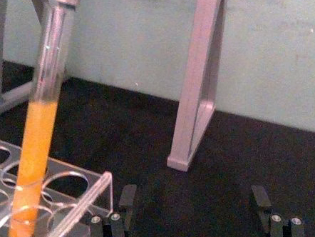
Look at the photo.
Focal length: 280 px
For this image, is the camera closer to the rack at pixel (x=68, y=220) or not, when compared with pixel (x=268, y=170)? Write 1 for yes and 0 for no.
1

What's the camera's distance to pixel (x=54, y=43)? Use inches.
7.5 in.

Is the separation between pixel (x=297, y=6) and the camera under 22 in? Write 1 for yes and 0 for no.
1

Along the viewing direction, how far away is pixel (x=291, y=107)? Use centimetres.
42.9 cm.

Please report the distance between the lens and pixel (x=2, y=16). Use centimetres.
37.6 cm.

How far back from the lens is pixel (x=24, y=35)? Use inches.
22.0 in.

